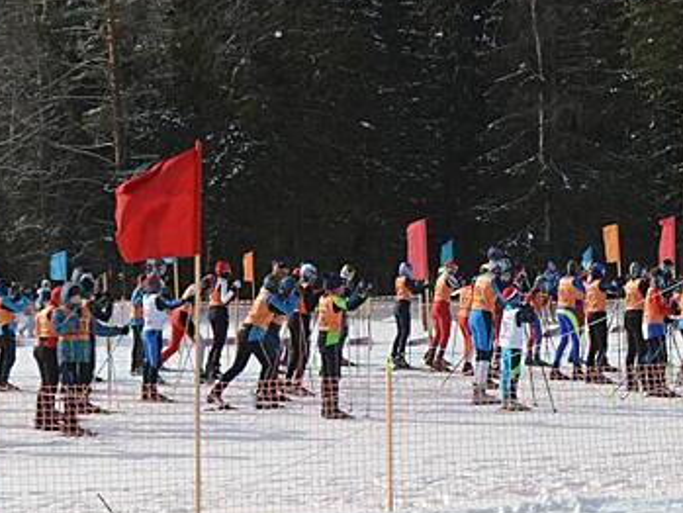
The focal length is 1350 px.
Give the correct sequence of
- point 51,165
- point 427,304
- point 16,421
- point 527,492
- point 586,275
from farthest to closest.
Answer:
point 51,165, point 427,304, point 586,275, point 16,421, point 527,492

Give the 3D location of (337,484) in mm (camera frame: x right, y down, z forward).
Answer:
(-33, 1944, 11502)

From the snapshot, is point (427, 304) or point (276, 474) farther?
point (427, 304)

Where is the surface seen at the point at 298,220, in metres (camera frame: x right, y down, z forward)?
(-1.43, -1.20, 44.94)

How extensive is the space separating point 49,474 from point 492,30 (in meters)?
39.5

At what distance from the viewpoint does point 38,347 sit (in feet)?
49.6

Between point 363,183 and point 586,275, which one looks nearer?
point 586,275

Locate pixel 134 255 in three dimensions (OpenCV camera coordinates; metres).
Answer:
(-1.60, -0.01, 10.46)

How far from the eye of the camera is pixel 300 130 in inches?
1766

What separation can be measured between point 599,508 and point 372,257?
1478 inches

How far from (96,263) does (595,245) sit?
56.4ft

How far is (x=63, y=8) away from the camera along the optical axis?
4271 centimetres

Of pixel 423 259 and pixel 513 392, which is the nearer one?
pixel 513 392

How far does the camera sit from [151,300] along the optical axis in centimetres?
1765

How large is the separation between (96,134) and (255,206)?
5.82 metres

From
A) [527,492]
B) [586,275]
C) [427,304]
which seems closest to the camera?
[527,492]

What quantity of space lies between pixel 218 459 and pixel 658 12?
39.8 meters

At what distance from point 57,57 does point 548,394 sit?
28955 mm

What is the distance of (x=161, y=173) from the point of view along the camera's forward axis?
33.7 ft

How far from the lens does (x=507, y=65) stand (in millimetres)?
47594

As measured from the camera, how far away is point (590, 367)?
1952 centimetres

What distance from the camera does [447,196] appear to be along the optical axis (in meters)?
48.7

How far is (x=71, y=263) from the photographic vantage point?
137ft
